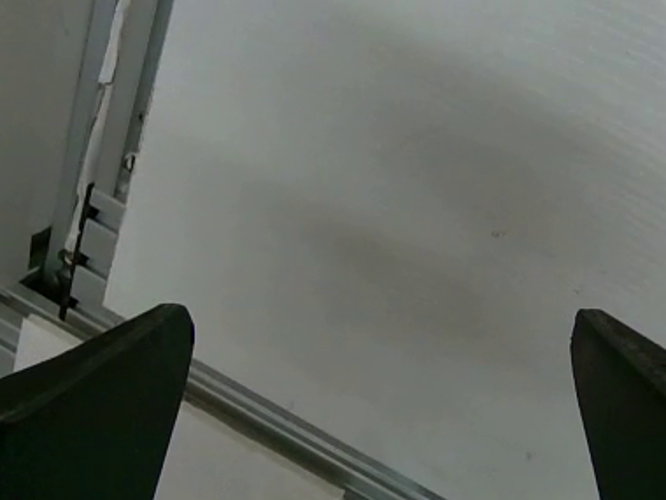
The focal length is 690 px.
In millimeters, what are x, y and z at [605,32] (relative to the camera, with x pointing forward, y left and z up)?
(221, -91, 73)

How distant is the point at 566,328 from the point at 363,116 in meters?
0.12

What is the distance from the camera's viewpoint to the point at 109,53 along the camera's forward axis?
1.028 ft

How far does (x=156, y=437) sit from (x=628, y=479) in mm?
87

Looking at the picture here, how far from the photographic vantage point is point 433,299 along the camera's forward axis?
0.926 feet

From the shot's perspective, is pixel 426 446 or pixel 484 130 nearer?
pixel 484 130

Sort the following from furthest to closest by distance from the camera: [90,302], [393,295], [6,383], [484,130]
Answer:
[90,302]
[393,295]
[484,130]
[6,383]

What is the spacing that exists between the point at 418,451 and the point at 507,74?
0.571 feet

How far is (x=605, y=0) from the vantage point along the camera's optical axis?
218 millimetres

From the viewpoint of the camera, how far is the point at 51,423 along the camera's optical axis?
97mm

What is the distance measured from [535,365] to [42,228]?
0.26 meters

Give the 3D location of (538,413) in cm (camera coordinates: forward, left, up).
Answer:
(28.4, -8.7, -6.9)

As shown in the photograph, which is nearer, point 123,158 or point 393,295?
point 393,295

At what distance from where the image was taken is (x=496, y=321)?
275mm

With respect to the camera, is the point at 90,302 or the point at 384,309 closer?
the point at 384,309

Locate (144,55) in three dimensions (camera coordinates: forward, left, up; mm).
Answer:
(302, 80, 83)

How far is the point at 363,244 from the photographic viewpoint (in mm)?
285

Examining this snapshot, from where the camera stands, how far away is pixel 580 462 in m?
0.28

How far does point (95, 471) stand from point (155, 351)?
0.094 ft

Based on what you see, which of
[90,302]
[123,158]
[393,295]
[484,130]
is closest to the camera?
[484,130]

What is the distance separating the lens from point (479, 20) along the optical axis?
23.5 cm

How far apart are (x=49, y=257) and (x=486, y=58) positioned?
254 millimetres

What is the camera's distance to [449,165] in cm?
25.9
